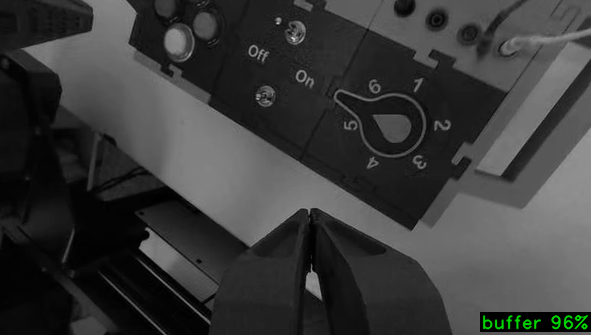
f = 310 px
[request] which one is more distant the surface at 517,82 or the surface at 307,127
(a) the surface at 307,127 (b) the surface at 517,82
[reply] a
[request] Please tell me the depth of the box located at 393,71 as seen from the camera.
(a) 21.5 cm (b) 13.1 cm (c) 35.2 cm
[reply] a
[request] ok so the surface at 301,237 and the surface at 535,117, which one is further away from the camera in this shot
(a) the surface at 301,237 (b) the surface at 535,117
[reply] b
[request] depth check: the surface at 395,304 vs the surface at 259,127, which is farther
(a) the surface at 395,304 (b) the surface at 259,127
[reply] b
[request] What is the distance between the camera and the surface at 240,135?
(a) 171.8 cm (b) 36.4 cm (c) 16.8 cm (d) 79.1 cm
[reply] b
